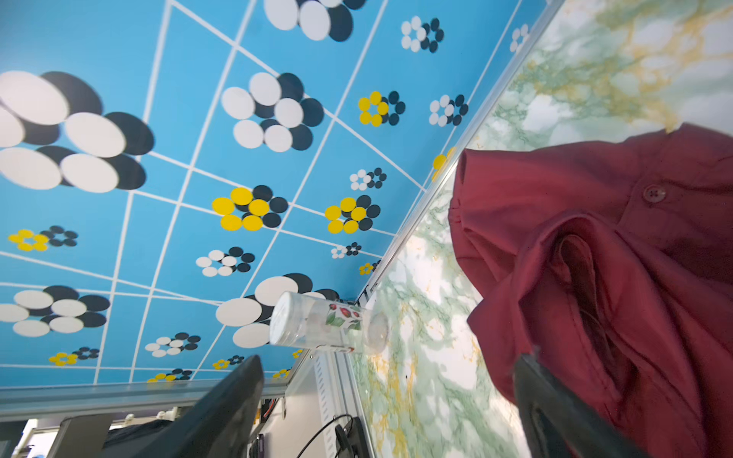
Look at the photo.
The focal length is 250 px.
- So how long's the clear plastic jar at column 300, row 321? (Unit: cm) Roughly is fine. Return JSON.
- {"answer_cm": 18}
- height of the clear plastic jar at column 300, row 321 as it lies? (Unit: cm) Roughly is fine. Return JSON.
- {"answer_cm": 17}
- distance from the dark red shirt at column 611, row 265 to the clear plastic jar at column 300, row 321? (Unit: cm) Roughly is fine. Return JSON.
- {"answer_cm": 31}
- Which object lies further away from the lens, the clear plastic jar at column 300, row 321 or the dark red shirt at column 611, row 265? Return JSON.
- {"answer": "clear plastic jar"}
